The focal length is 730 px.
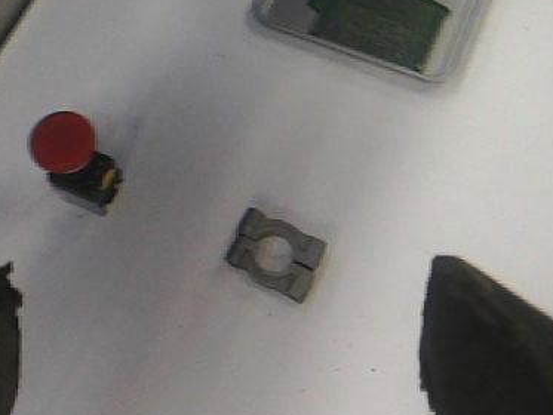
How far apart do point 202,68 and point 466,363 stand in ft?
1.369

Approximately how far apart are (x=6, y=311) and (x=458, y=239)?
0.376 meters

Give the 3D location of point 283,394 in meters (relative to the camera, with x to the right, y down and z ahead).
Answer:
(0.003, 0.104, 0.423)

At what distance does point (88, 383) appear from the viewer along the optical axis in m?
0.425

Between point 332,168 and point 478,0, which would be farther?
point 478,0

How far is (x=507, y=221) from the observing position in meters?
0.457

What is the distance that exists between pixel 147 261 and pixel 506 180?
0.745 ft

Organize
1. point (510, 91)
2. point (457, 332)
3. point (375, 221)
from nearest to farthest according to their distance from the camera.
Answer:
point (457, 332) → point (375, 221) → point (510, 91)

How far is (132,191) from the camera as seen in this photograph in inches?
18.36

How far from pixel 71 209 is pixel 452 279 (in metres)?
0.385

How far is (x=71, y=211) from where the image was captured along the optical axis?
0.461 meters

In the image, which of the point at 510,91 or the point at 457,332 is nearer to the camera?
the point at 457,332

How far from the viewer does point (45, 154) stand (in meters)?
0.394

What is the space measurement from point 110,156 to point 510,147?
25.7 cm

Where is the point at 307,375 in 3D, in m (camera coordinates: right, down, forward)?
(0.017, 0.094, 0.426)

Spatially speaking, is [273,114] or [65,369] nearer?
[65,369]

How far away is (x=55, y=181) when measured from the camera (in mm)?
426

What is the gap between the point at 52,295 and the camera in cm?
44.2

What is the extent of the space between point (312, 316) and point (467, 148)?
0.147m

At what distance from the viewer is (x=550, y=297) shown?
44.1 centimetres

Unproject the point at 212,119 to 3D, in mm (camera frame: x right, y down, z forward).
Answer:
(-43, -59, 485)

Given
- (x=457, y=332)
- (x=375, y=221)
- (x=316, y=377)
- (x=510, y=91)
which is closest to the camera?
(x=457, y=332)

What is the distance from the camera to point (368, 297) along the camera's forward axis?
1.449 feet
